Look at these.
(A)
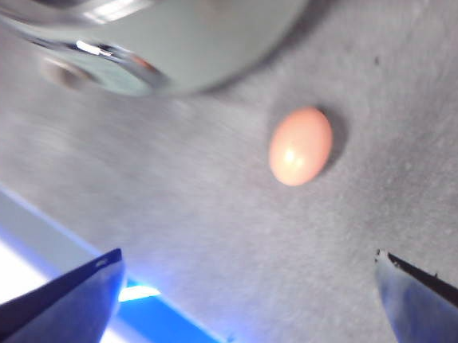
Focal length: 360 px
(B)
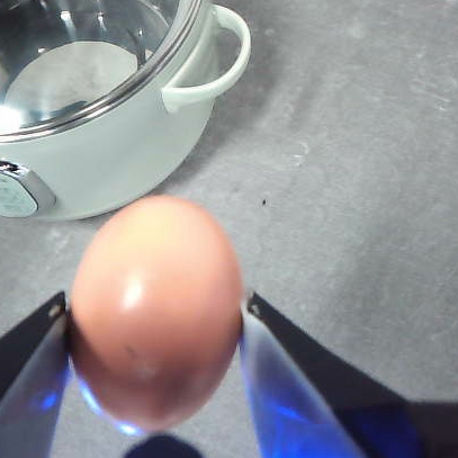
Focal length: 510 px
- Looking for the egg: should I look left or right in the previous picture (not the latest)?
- right
